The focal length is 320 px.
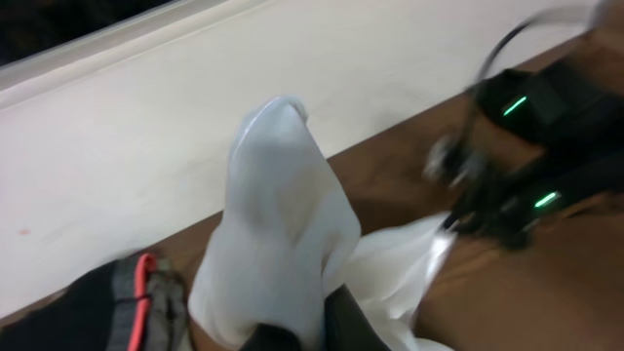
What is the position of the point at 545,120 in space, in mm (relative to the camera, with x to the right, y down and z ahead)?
(205, -49, 278)

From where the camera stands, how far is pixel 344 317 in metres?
0.07

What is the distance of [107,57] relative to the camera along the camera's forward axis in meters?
0.39

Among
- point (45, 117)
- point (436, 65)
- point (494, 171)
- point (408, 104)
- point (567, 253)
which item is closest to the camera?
point (494, 171)

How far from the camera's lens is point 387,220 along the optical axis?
23.18 inches

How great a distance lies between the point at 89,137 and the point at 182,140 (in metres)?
0.13

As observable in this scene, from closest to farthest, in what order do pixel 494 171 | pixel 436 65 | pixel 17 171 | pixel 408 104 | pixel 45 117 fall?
pixel 494 171, pixel 45 117, pixel 17 171, pixel 436 65, pixel 408 104

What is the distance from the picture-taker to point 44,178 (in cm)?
46.2

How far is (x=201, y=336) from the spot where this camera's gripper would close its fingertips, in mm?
520

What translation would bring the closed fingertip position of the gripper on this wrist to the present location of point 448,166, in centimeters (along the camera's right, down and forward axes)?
(14.5, -4.4, 24.2)

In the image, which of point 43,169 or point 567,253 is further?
point 567,253

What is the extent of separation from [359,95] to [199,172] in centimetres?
33.6

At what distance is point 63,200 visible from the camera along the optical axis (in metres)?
0.50

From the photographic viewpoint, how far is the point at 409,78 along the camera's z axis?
2.112 feet

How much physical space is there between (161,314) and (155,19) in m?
0.43

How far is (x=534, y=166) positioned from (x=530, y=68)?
59.9cm

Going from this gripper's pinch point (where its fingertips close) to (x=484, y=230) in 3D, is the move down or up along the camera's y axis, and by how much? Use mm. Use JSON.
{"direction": "down", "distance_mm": 25}

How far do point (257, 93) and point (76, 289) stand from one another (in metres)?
0.43

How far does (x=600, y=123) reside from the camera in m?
0.26

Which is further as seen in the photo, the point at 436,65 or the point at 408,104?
the point at 408,104

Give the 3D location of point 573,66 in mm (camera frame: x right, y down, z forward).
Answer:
(224, -95, 271)

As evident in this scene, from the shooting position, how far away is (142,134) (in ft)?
1.58

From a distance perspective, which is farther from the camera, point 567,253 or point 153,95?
point 567,253

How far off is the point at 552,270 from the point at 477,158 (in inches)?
11.25

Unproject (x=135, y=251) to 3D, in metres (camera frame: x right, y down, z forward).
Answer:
(-0.367, 0.153, 0.643)

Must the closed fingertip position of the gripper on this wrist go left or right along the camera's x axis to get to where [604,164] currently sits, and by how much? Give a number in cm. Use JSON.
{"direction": "right", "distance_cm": 23.9}

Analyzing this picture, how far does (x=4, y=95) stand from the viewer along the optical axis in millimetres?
375
